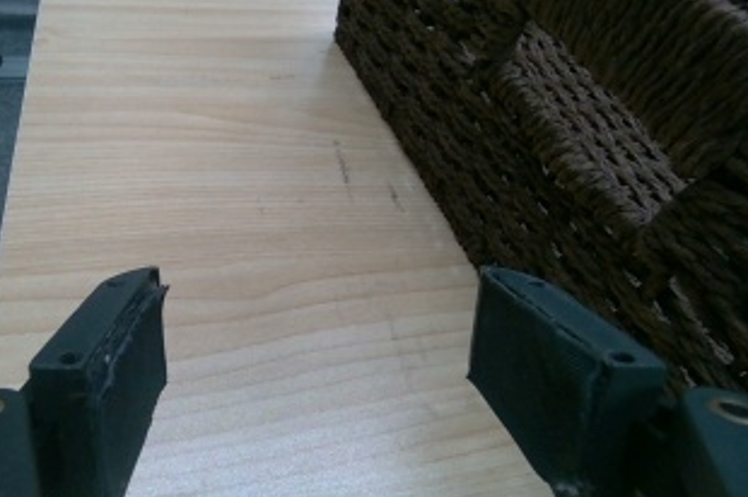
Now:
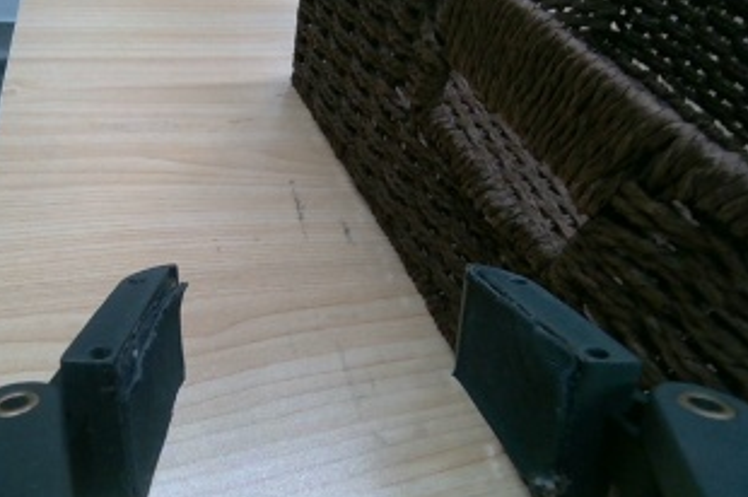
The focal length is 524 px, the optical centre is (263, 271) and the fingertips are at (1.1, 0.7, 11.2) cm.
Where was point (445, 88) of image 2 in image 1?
[517, 44]
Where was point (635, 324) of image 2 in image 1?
[739, 300]
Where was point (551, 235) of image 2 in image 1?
[642, 201]
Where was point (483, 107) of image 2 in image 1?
[565, 61]
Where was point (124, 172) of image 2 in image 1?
[162, 127]
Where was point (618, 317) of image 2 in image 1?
[718, 292]
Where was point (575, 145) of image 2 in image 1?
[684, 101]
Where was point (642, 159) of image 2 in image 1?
out of view
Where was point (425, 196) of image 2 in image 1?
[486, 160]
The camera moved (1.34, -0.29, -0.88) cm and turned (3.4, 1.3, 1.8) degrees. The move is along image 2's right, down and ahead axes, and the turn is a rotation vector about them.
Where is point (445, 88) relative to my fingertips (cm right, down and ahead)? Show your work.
Same point in image 1: (517, 44)
Lens distortion: small
Corrected for the turn = (517, 44) rotated by (-3.4, -1.3, -1.8) degrees = (490, 75)
Shift in x = 490 - 445 = 45 px
Pixels from centre = 490 - 263 = 227 px
Depth = (focal length × move right - pixels from centre × move ahead) / shift = (524 × 1.34 - 227 × (-0.88)) / 45 = (702.16 - (-199.76)) / 45 = 901.92 / 45 = 20.0 cm
Right of the camera = (x - centre x) × depth / focal length = (445 - 263) × 20.0 / 524 = 6.9 cm
Down from the camera = (y - centre y) × depth / focal length = (88 - 271) × 20.0 / 524 = -7.0 cm
Offset = (right, down, depth) - fingertips = (6.9, -7.0, 20.0) - (1.1, 0.7, 11.2) = (5.8, -7.7, 8.8) cm
Between the fingers? no
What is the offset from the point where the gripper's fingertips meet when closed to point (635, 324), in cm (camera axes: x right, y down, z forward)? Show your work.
Same point in image 1: (739, 300)
Lens distortion: small
Corrected for the turn = (739, 300) rotated by (-3.4, -1.3, -1.8) degrees = (721, 316)
Shift in x = 721 - 635 = 86 px
Pixels from centre = 721 - 263 = 458 px
Depth = (focal length × move right - pixels from centre × move ahead) / shift = (524 × 1.34 - 458 × (-0.88)) / 86 = (702.16 - (-403.04)) / 86 = 1105.2 / 86 = 12.9 cm
Right of the camera = (x - centre x) × depth / focal length = (635 - 263) × 12.9 / 524 = 9.2 cm
Down from the camera = (y - centre y) × depth / focal length = (324 - 271) × 12.9 / 524 = 1.3 cm
Offset = (right, down, depth) - fingertips = (9.2, 1.3, 12.9) - (1.1, 0.7, 11.2) = (8.1, 0.6, 1.7) cm
Between the fingers? no
